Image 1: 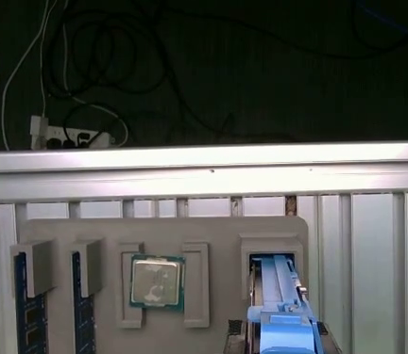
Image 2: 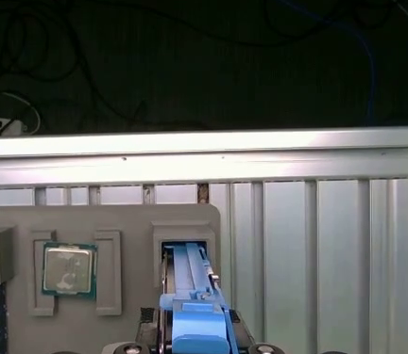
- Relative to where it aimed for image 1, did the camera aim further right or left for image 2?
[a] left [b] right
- b
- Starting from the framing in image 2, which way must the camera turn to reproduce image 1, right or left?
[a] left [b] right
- a
